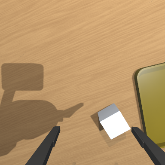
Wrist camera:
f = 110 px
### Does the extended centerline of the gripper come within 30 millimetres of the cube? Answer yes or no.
No

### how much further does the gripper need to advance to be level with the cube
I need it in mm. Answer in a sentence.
Moving straight along its axis, the tool tip reaches the level of the cube after 86 millimetres.

